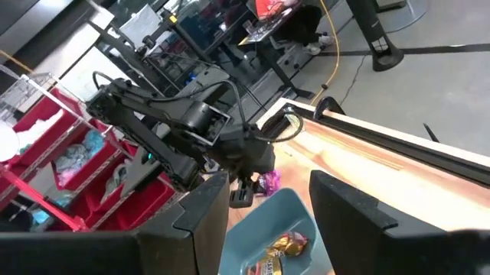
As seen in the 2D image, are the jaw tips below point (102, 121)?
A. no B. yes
B
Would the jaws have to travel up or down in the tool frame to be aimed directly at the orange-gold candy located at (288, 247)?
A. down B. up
A
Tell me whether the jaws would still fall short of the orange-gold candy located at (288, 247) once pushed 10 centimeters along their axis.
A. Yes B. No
A
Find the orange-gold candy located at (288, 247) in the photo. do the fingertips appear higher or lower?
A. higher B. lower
A
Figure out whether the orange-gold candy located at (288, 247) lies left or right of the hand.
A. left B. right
B
